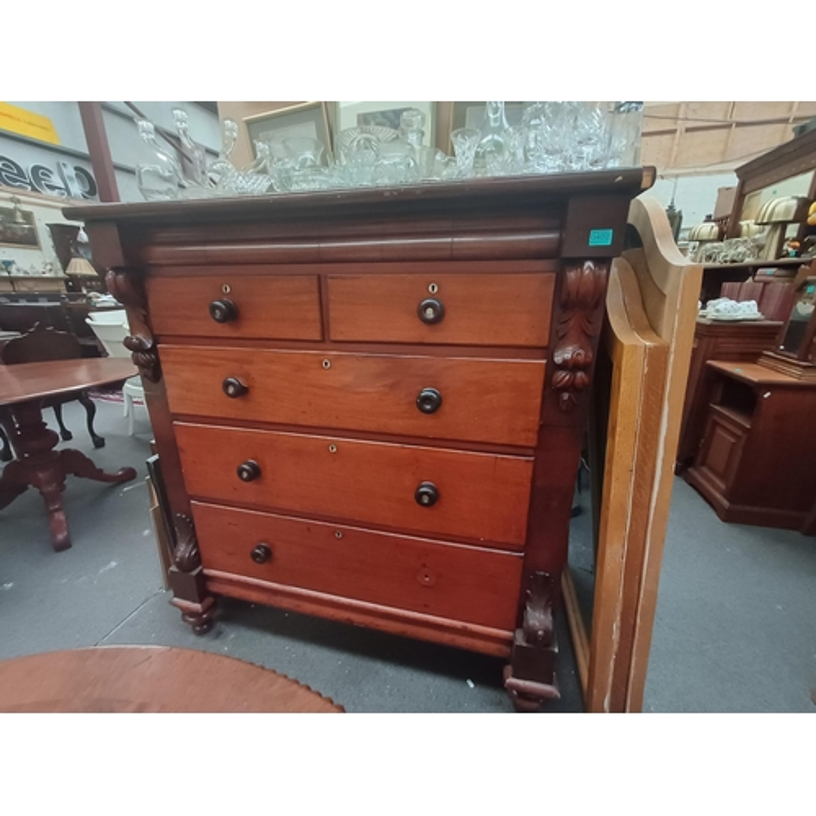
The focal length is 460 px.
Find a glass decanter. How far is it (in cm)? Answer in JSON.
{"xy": [155, 167], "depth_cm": 127.9}
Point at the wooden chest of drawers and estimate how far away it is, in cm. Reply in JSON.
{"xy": [374, 399], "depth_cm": 115.9}
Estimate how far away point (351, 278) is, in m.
1.089
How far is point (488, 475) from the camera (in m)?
1.146
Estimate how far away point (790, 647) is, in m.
1.494
